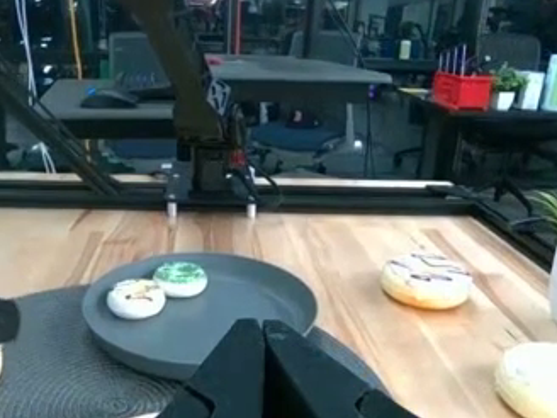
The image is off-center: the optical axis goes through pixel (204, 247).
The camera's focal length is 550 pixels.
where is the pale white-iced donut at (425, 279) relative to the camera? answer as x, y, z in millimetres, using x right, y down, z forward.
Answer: (197, 30, 509)
